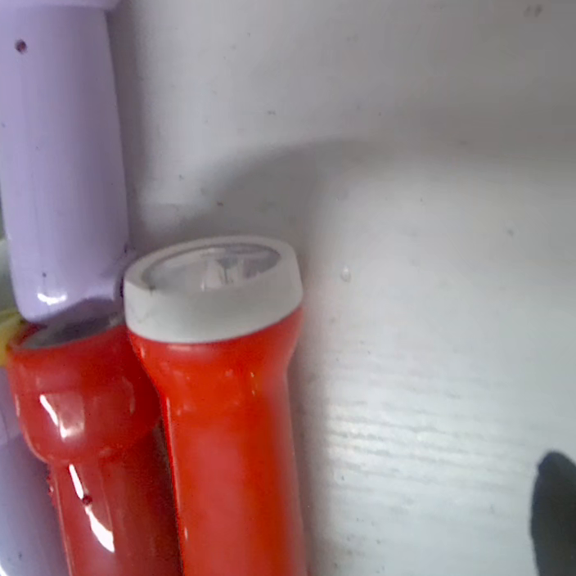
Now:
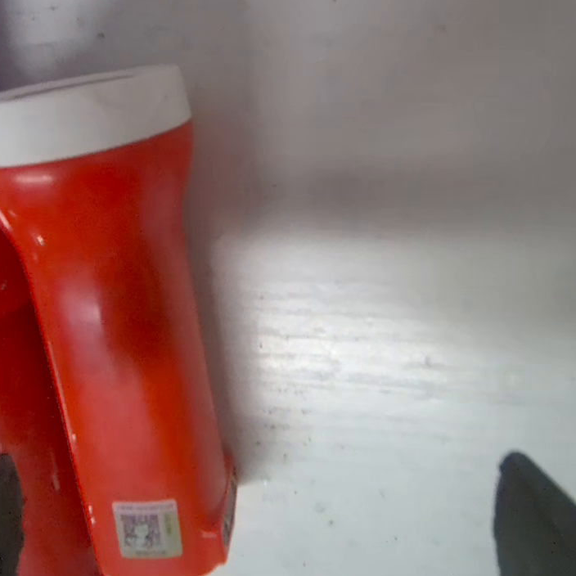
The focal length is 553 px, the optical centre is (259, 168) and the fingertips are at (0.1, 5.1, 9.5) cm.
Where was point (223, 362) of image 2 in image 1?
[309, 490]
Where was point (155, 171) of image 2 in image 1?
[275, 348]
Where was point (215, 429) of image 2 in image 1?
[304, 555]
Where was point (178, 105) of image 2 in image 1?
[295, 292]
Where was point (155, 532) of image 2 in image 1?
out of view
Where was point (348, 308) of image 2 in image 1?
[422, 453]
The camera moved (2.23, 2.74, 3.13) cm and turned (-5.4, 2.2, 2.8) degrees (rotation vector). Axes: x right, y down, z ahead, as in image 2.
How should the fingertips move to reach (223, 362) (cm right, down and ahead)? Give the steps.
Same point in image 1: (309, 490)
Lens distortion: small
Corrected for the turn = (309, 490) rotated by (5.4, -2.2, -2.8) degrees = (299, 421)
Shift in x = 299 - 223 = 76 px
Pixels from centre = 299 - 259 = 40 px
Depth = (focal length * move right - pixels from centre * move ahead) / shift = (553 * 2.23 - 40 * 3.13) / 76 = (1233.19 - 125.2) / 76 = 1107.99 / 76 = 14.6 cm
Right of the camera: about -0.9 cm
Down from the camera: about 4.7 cm
From the fingertips = (right, down, depth) - fingertips = (-0.9, 4.7, 14.6) - (0.1, 5.1, 9.5) = (-1.0, -0.4, 5.1) cm
Between the fingers? no
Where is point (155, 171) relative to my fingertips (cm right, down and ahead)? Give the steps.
Same point in image 1: (275, 348)
Lens distortion: small, but non-square pixels can throw off triangulation
Depth: about 11.4 cm
Right of the camera = (x - centre x) * depth / focal length = (155 - 259) * 11.4 / 553 = -2.1 cm
Down from the camera = (y - centre y) * depth / focal length = (171 - 168) * 11.4 / 553 = 0.1 cm
From the fingertips = (right, down, depth) - fingertips = (-2.1, 0.1, 11.4) - (0.1, 5.1, 9.5) = (-2.2, -5.0, 1.9) cm
Between the fingers? no
